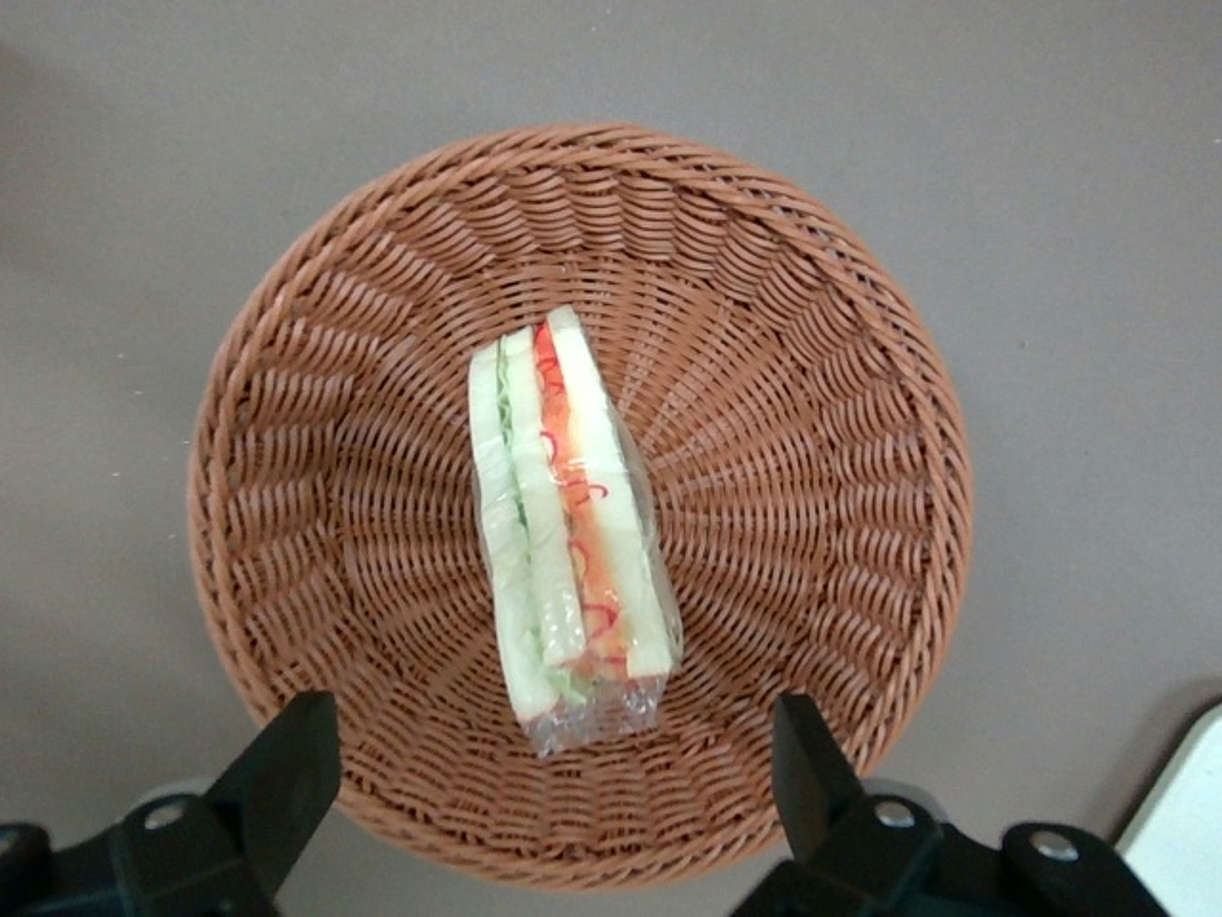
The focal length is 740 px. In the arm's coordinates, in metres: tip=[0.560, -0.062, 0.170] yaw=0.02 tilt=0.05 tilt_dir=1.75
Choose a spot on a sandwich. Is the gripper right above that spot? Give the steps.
Sandwich: at (569, 526)
Spot straight below the gripper: (572, 642)
Offset right in the picture ≈ -0.001 m
Offset up in the picture ≈ 0.028 m
Picture right, in the arm's axes = (cos(yaw), sin(yaw)) = (cos(0.02), sin(0.02)) = (1.000, 0.020)
Picture up, in the arm's axes = (-sin(yaw), cos(yaw)) = (-0.020, 1.000)
Move = offset right × picture right + offset up × picture up = -0.001 × (1.000, 0.020) + 0.028 × (-0.020, 1.000) = (-0.002, 0.028) m
Goal = tip + move = (0.560, -0.062) + (-0.002, 0.028) = (0.558, -0.034) m
Distance to move = √((-0.002)² + 0.028²) = 0.028 m
Lined up (within 0.02 m)? 0.028 ≥ 0.02, so no
